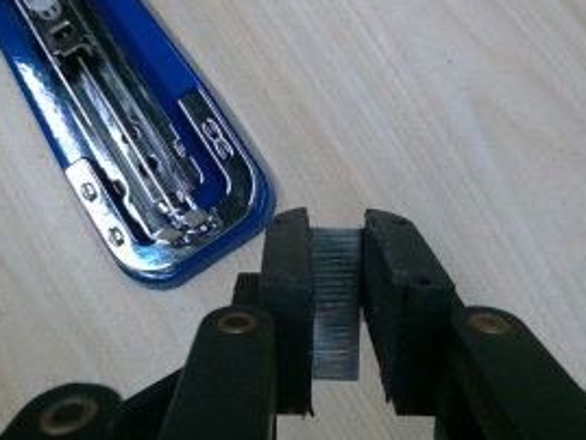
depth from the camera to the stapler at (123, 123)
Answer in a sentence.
The distance between the lens and the stapler at (123, 123) is 0.155 meters.
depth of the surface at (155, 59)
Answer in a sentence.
The distance between the lens and the surface at (155, 59) is 0.163 meters.
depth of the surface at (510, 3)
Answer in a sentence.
The distance between the lens and the surface at (510, 3) is 0.173 meters.
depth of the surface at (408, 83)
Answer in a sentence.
The distance between the lens and the surface at (408, 83) is 0.170 meters.
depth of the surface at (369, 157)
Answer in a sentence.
The distance between the lens and the surface at (369, 157) is 0.167 meters.
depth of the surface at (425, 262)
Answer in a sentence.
The distance between the lens and the surface at (425, 262) is 0.080 meters.
